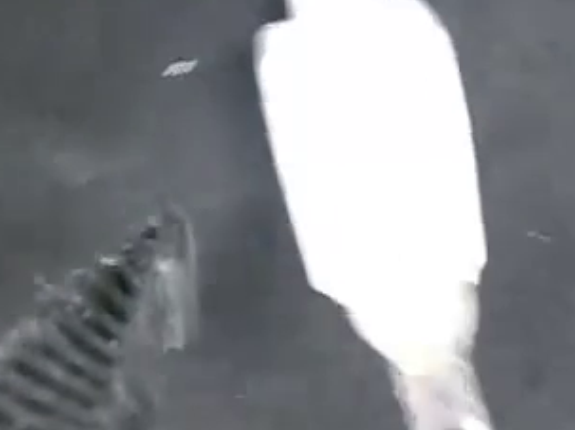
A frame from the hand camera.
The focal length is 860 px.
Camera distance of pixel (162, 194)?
I'd say 166 millimeters.
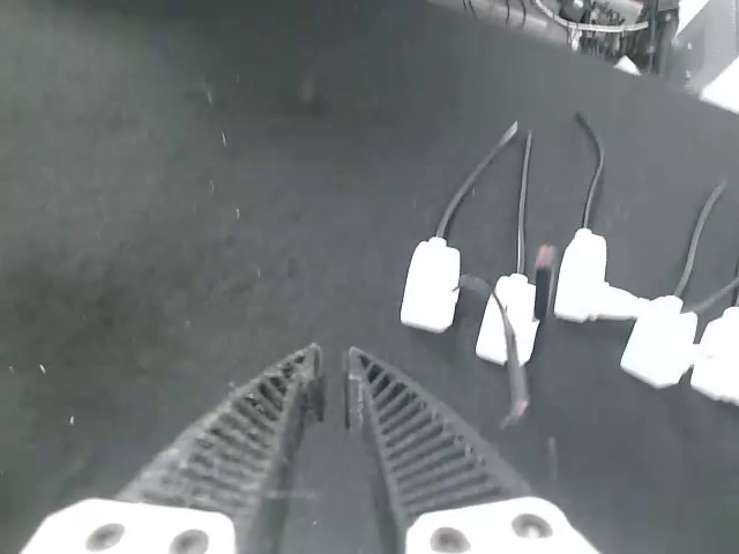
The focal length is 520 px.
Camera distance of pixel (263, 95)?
I'd say 360 millimeters.
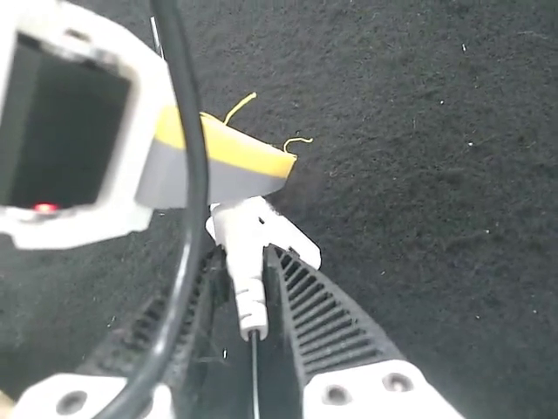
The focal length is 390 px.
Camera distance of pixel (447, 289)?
I'd say 174 millimeters.
